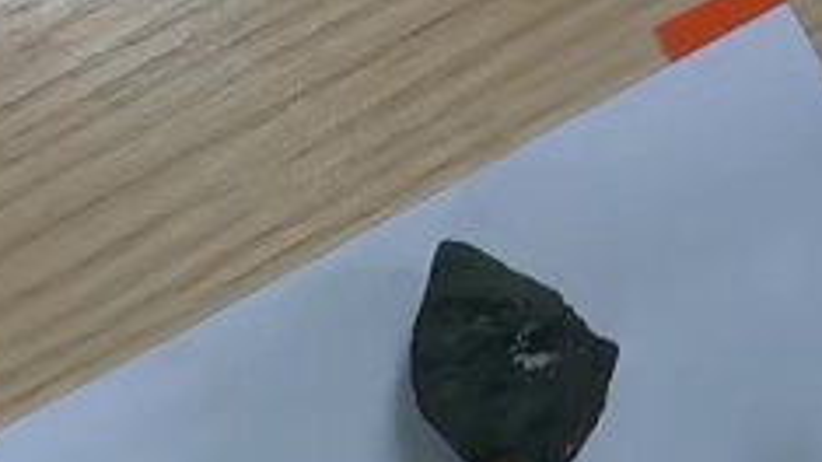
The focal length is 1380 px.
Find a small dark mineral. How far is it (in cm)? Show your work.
Pixel: (505, 369)
Endpoints: (422, 302), (582, 443)
Apparent size = sqrt((582 - 422)^2 + (443 - 302)^2) = 213 px
Real size ≈ 2.4 cm
Depth = focal length * real size / apparent size = 1380 * 2.4 / 213 = 15.5 cm
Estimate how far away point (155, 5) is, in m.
0.17
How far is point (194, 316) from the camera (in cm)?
16.5
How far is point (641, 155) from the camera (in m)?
0.17
